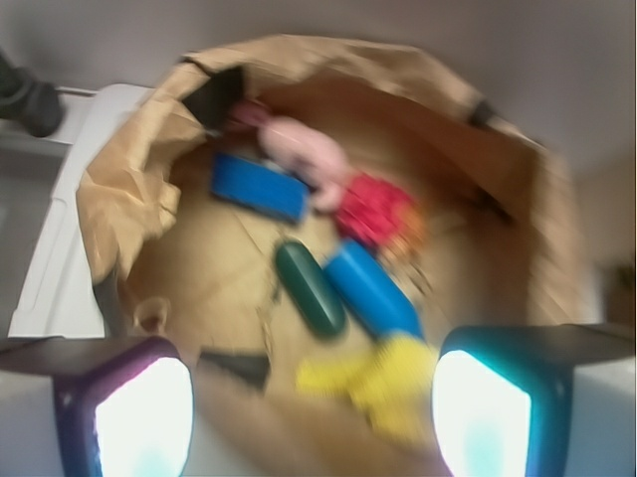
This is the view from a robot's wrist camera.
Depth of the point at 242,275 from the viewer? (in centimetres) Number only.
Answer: 22.5
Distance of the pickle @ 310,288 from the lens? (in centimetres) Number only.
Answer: 21.1
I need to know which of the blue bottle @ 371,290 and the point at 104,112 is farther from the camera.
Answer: point at 104,112
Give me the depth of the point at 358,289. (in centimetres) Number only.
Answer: 20.7
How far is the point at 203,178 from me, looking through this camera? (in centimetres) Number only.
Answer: 23.6
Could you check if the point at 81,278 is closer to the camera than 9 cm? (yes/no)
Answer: no
